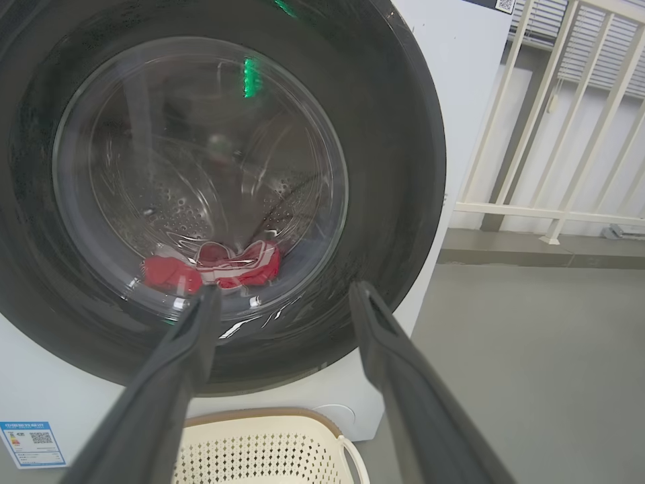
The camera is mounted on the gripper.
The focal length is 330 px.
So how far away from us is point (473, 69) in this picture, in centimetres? Close to 36.2 centimetres.
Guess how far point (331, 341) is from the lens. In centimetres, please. Its depth is about 40.7 centimetres.
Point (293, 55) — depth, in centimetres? 29.1 centimetres, roughly.
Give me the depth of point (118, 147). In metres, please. About 0.366 metres.
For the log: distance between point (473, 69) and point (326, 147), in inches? I get 6.9 inches.
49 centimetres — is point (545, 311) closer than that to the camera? no
